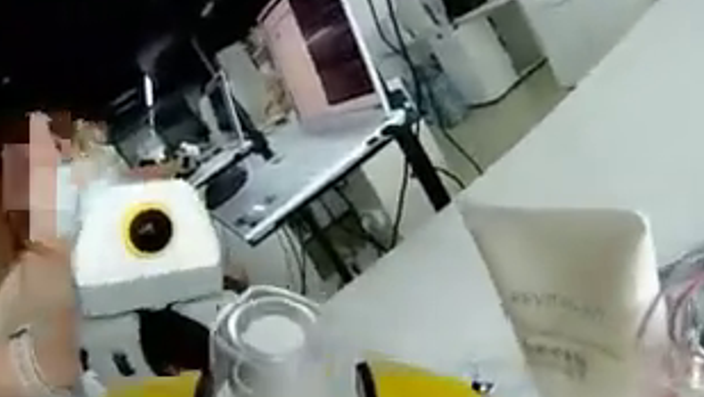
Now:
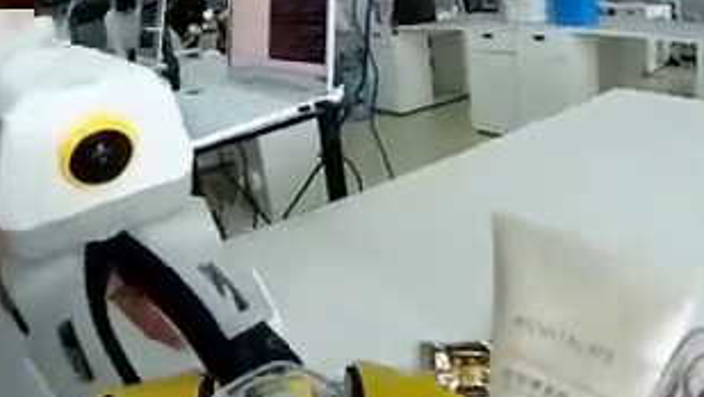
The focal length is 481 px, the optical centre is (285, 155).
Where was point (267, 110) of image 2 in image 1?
[339, 155]
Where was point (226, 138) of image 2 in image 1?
[309, 195]
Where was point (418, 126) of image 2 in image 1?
[514, 105]
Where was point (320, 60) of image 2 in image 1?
[371, 90]
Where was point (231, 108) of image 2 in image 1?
[306, 165]
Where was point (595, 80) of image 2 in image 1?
out of view
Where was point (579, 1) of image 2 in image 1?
out of view
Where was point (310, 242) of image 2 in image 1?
[414, 262]
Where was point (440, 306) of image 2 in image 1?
hidden
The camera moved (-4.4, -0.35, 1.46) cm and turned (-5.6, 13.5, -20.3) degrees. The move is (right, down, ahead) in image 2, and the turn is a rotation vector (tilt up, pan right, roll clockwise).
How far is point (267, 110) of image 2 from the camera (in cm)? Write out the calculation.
Same point in image 1: (339, 155)
Lens distortion: small
Without the rotation = (339, 155) rotated by (5.6, -13.5, 20.3) degrees = (232, 107)
Disparity in x = 232 - 267 = -35 px
Pixels from centre = 232 - 285 = -53 px
Depth = (focal length × move right - pixels from centre × move ahead) / disparity = (481 × (-4.4) - (-53) × 1.46) / (-35) = (-2116.4 - (-77.38)) / (-35) = -2039.02 / (-35) = 58.3 cm
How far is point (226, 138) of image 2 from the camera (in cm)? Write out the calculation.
Same point in image 1: (309, 195)
Lens distortion: small
Without the rotation = (309, 195) rotated by (5.6, -13.5, 20.3) degrees = (190, 135)
Disparity in x = 190 - 226 = -36 px
Pixels from centre = 190 - 285 = -95 px
Depth = (focal length × move right - pixels from centre × move ahead) / disparity = (481 × (-4.4) - (-95) × 1.46) / (-36) = (-2116.4 - (-138.7)) / (-36) = -1977.7 / (-36) = 54.9 cm
